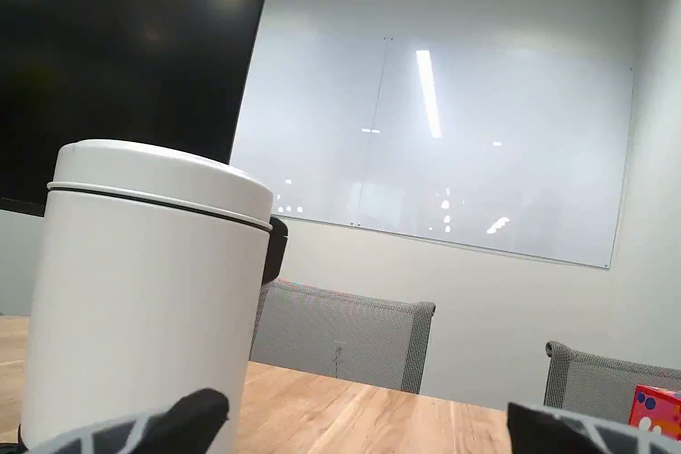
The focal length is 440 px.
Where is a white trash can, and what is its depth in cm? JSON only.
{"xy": [155, 235], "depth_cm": 26.4}
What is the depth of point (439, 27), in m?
2.579
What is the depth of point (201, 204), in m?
0.275
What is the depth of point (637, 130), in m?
2.258
